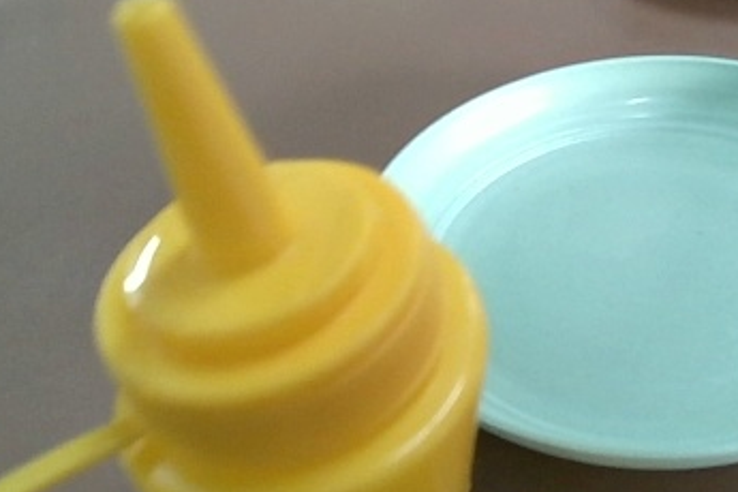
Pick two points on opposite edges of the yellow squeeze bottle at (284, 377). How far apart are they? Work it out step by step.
Physical size ≈ 4.1 cm
Edges: (117, 399), (485, 352)
Size in the image = √((485 − 117)² + (399 − 352)²) = 371 px
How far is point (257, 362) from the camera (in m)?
0.08
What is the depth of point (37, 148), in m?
0.41
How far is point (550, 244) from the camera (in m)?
0.30
